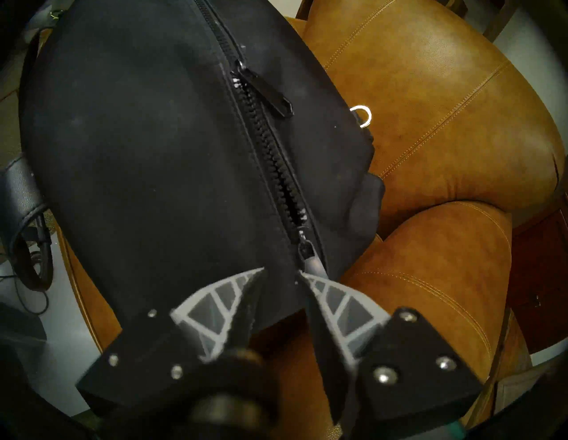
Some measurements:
Q: Depth-wise, the spot at (372, 111) or the zipper near (270, 147): which comes first?
A: the zipper near (270, 147)
Q: What's the distance to the spot at (83, 161) from the camera position?
A: 103mm
Q: Give me the direct distance from the spot at (182, 276) to the zipper near (270, 147).
A: 90mm
Q: Hey, which is nearer the camera, the spot at (182, 276) or the spot at (491, 221)?
A: the spot at (182, 276)
